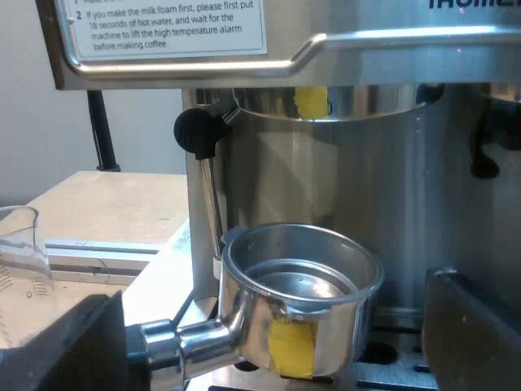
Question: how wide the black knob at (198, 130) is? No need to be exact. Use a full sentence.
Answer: The width of the black knob at (198, 130) is 27 millimeters.

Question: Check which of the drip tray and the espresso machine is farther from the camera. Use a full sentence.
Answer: Of the pair the drip tray and the espresso machine, the one farther out is the drip tray.

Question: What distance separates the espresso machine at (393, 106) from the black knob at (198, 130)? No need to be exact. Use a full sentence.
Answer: The direct distance between the espresso machine at (393, 106) and the black knob at (198, 130) works out to 135 millimeters.

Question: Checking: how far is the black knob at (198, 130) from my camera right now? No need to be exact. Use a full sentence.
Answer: In this image, the depth of the black knob at (198, 130) is roughly 293 millimeters.

